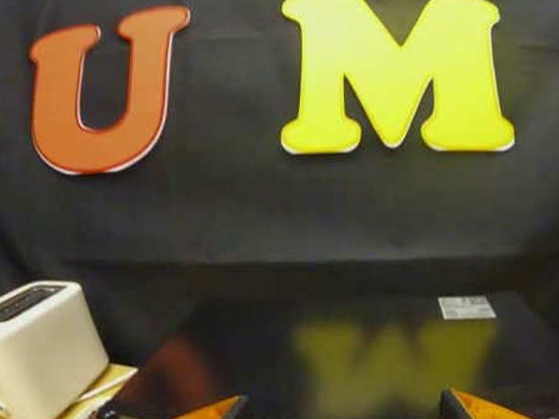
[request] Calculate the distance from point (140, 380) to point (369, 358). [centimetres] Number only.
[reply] 15.4
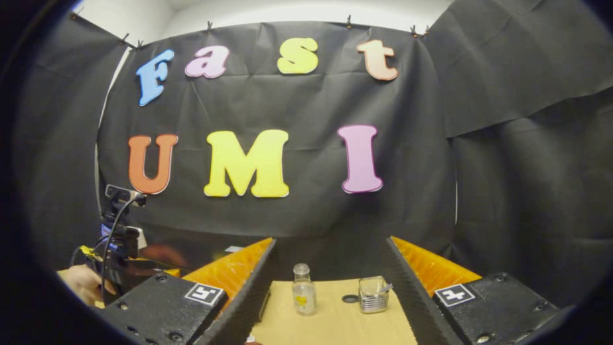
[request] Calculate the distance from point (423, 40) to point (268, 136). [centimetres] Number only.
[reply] 111.8
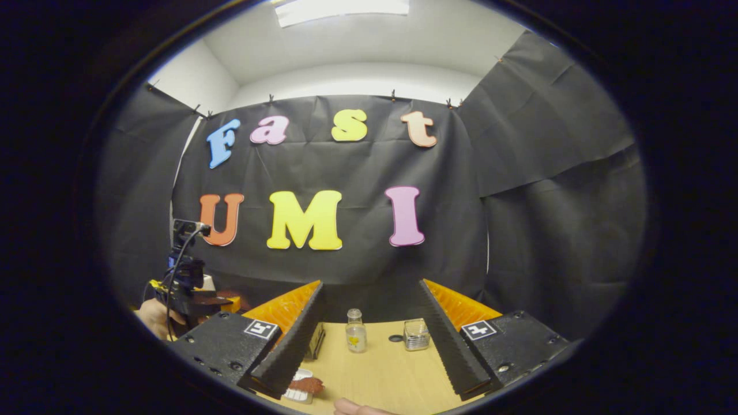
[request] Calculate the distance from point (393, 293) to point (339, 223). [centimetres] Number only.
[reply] 45.0
